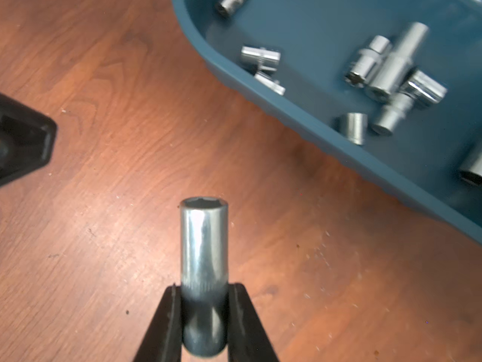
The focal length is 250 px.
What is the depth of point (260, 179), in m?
0.18
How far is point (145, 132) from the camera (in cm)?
18.8
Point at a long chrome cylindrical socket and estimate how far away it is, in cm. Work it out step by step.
Pixel: (204, 212)
Endpoints: (181, 277), (227, 276)
Size in the image = sqrt((227 - 181)**2 + (277 - 276)**2) = 46 px
Actual size ~ 1.5 cm
Depth = focal length * actual size / size in the image = 250 * 1.5 / 46 = 8.2 cm
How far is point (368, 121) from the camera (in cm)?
17.7
